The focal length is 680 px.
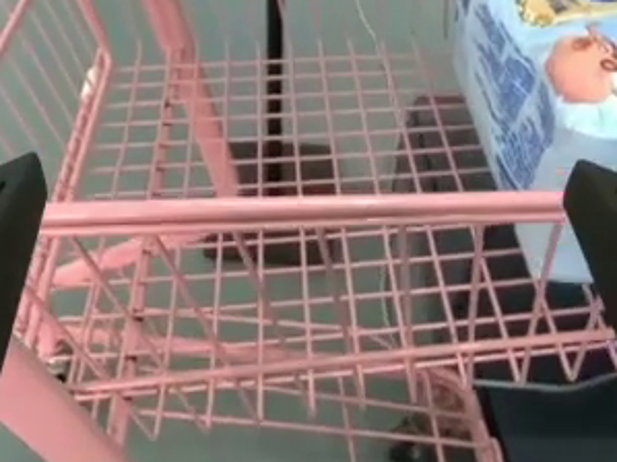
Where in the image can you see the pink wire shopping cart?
(281, 215)

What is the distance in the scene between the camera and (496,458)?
0.785m

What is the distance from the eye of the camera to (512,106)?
379 millimetres

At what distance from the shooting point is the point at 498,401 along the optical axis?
33.50 inches

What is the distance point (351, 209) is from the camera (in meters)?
0.218

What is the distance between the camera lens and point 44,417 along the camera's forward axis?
0.262 meters

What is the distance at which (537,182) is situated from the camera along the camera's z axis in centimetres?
35.1
